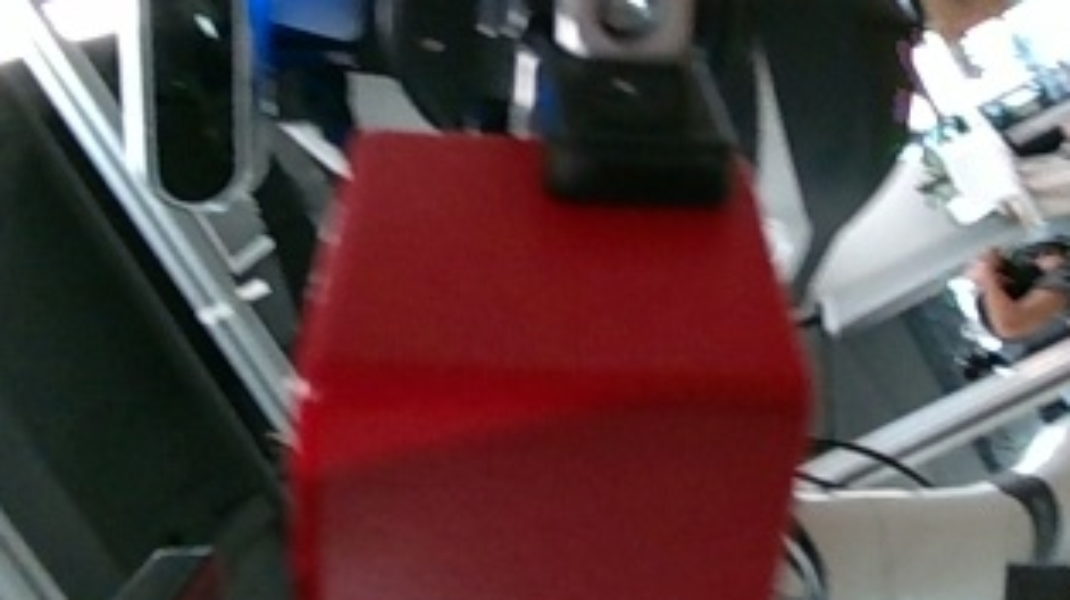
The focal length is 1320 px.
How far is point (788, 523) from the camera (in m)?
0.151
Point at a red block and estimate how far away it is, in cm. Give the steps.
Position in the image: (557, 397)
Opposite edges: (298, 438), (805, 438)
Apparent size = 805 - 298 = 507 px
Actual size ≈ 5.5 cm
Distance = focal length · actual size / apparent size = 1320 · 5.5 / 507 = 14.3 cm
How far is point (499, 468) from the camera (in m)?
0.144
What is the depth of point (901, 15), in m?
0.385
